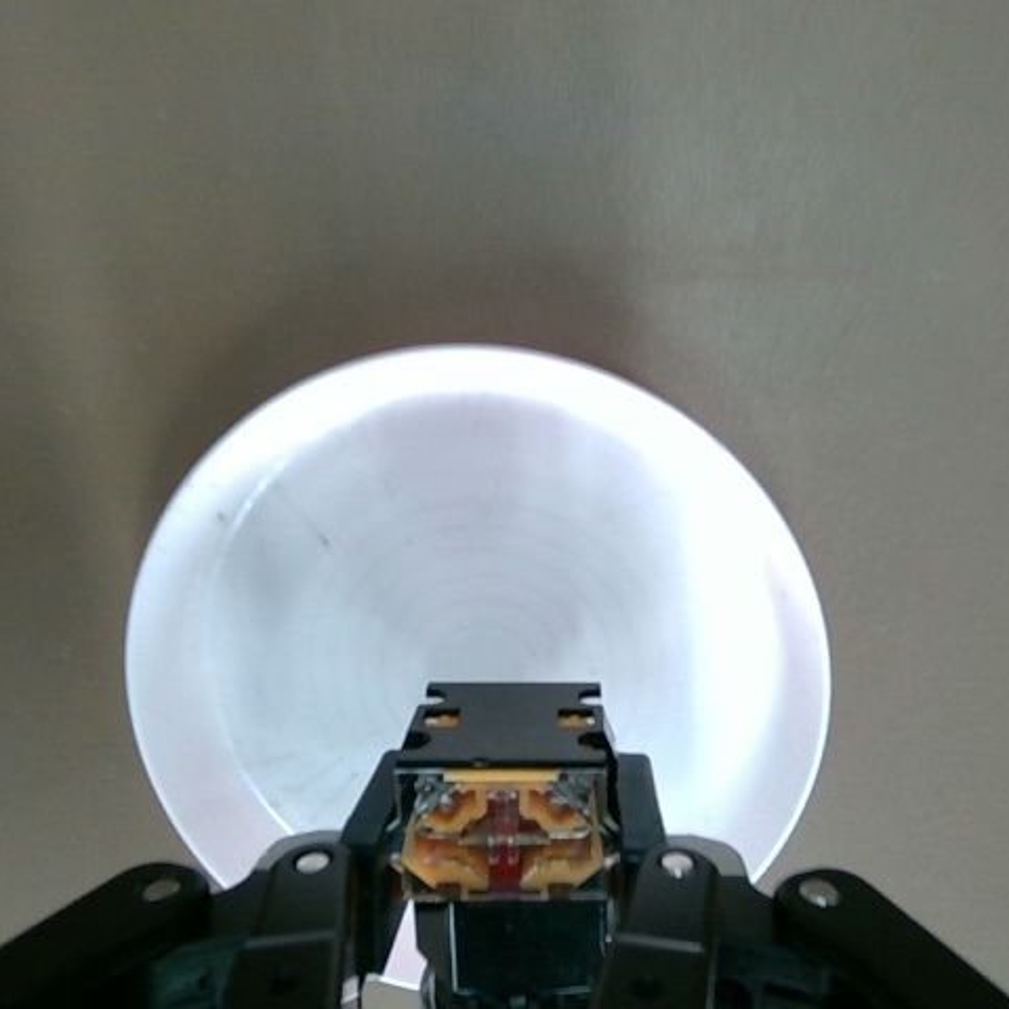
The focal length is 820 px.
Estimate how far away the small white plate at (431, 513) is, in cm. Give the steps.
Actual size ≈ 18.0 cm
Opposite edges: (130, 619), (819, 606)
Apparent size = sqrt((819 - 130)^2 + (619 - 606)^2) = 689 px
Depth = focal length * actual size / apparent size = 820 * 18.0 / 689 = 21.4 cm
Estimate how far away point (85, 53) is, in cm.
19.4
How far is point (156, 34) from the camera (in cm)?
19.3
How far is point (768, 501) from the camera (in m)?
0.199
